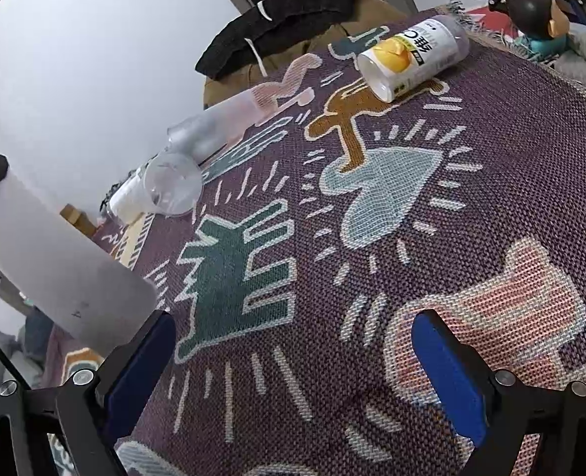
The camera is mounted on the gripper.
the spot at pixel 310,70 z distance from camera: 45.2cm
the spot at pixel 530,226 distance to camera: 14.1cm
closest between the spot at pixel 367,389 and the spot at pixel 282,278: the spot at pixel 367,389
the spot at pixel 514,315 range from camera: 12.3cm
